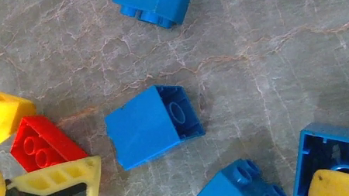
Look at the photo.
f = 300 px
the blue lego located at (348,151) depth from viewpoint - 11.5 centimetres
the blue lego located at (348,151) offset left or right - 7.3 centimetres to the right
